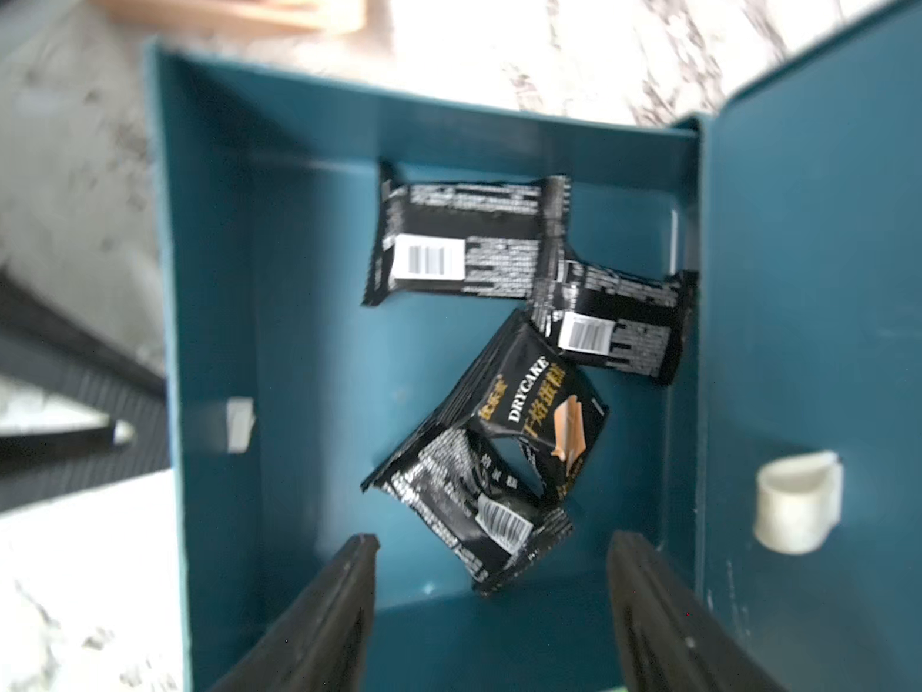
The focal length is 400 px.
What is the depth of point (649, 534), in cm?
20.8
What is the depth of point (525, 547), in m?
0.167
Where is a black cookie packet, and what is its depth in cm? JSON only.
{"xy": [459, 234], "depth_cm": 16.1}
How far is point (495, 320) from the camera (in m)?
0.182
